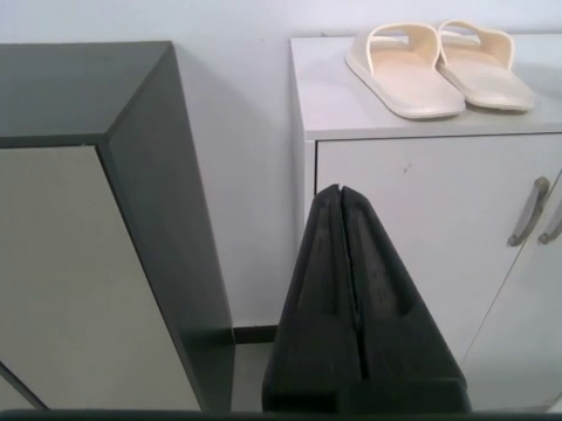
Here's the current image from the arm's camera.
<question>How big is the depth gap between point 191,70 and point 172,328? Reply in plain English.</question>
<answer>It's 8.6 cm farther away.</answer>
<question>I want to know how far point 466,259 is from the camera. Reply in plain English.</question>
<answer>It's roughly 46.9 cm from the lens.</answer>
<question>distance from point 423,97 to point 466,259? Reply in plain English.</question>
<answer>22.7 cm</answer>
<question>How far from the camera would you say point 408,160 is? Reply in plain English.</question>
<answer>Point 408,160 sits about 36.6 cm away.</answer>
